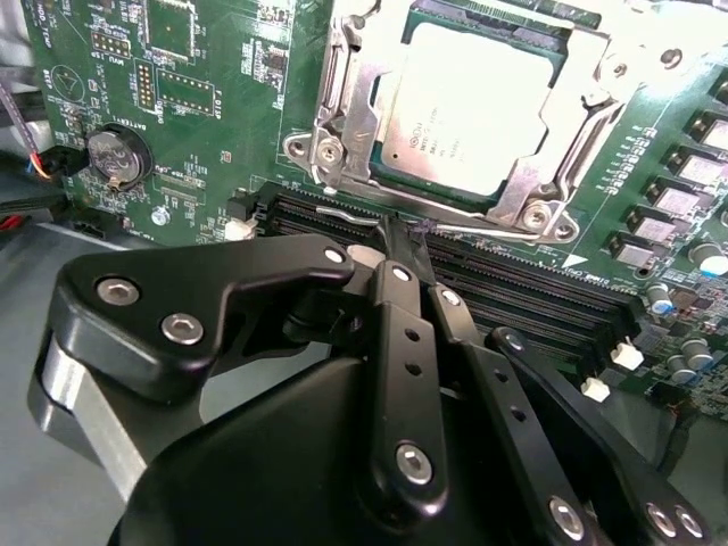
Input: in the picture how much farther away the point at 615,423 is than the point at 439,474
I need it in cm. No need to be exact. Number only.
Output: 11
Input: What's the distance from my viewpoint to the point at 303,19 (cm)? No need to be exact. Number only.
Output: 13
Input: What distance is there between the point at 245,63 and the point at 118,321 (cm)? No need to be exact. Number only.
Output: 10
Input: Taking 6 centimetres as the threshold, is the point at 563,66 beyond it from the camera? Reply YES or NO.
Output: YES
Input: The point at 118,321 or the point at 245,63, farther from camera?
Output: point at 245,63
